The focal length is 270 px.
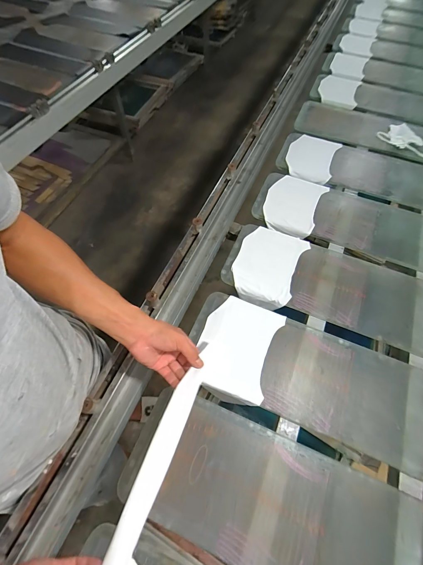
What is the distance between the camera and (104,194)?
175.6 cm

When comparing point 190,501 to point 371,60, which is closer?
point 190,501

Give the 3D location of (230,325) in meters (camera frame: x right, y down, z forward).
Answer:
(0.043, 0.097, 0.605)

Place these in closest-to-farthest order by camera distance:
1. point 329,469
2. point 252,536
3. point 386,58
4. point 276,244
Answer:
point 252,536 < point 329,469 < point 276,244 < point 386,58

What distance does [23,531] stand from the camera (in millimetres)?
404

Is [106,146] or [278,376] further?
[106,146]

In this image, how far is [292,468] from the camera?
0.471m

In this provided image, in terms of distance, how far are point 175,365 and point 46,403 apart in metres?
0.199

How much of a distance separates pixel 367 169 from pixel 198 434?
0.879 meters

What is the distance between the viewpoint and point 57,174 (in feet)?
4.948

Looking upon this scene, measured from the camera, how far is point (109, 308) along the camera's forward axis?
423 millimetres

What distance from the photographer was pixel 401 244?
27.81 inches

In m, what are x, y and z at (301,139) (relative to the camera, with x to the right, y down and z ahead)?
(0.308, -0.488, 0.923)

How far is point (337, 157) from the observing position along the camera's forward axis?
87.4 cm

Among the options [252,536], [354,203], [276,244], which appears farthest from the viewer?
[354,203]

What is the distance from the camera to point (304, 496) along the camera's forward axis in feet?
1.481

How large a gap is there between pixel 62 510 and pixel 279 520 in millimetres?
348

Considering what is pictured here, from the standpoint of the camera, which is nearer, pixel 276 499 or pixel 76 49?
pixel 276 499

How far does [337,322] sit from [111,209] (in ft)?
5.015

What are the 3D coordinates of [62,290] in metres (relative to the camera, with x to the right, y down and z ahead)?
(-0.221, 0.012, 0.403)

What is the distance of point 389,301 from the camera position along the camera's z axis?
62.5cm

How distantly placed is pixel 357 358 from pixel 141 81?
2.176m

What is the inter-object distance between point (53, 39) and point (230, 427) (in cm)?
162.7
